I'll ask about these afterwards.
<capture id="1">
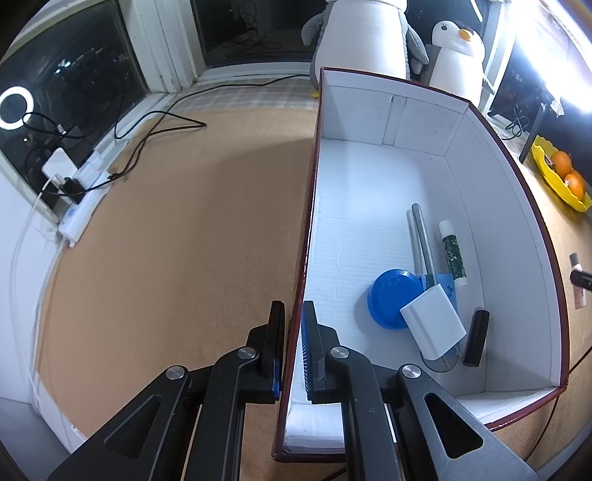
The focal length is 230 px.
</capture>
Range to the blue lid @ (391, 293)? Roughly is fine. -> Roughly 17 cm from the viewpoint.
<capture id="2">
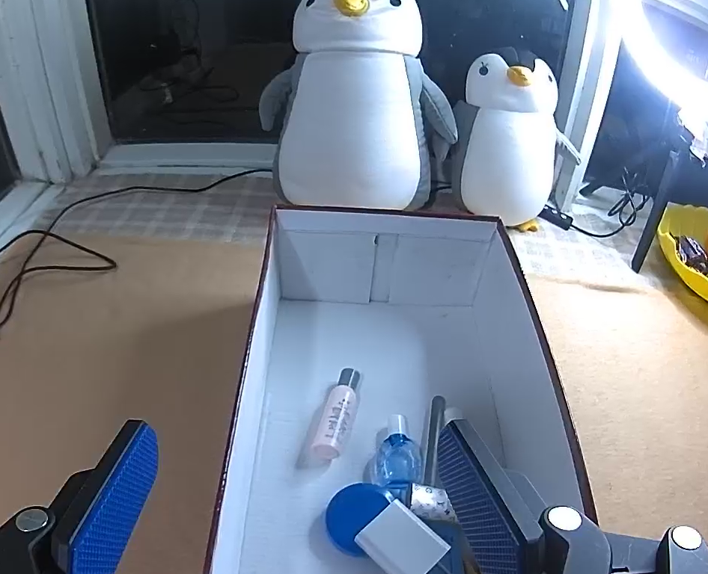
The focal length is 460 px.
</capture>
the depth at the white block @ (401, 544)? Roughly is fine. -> Around 23 cm.
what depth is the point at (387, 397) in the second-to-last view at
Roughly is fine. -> Maybe 6 cm.
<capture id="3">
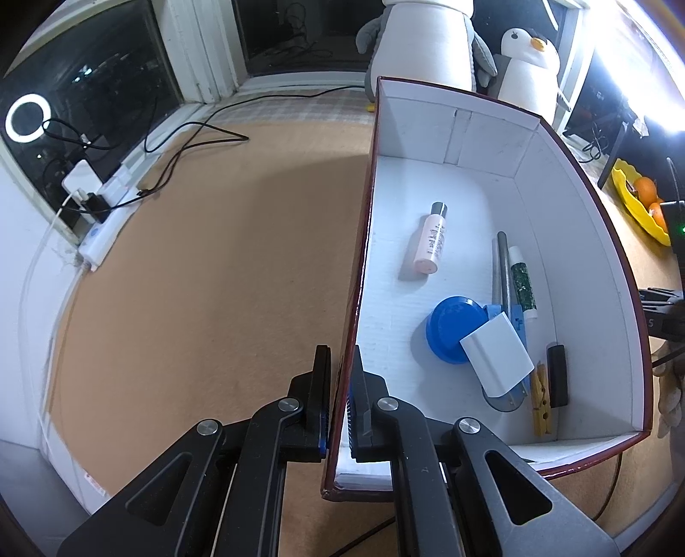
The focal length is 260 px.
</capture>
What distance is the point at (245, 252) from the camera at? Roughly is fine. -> 23 cm from the camera.
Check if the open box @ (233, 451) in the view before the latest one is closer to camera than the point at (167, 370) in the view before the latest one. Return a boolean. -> true
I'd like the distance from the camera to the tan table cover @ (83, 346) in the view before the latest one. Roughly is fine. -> Looks like 36 cm.
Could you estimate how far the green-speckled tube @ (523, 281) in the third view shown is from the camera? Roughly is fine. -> About 19 cm from the camera.
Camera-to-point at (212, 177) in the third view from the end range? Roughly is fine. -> 26 cm, roughly.
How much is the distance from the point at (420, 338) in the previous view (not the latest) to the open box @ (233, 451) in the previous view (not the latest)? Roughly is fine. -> They're about 23 cm apart.
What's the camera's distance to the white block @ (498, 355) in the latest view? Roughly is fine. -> I'd estimate 14 cm.
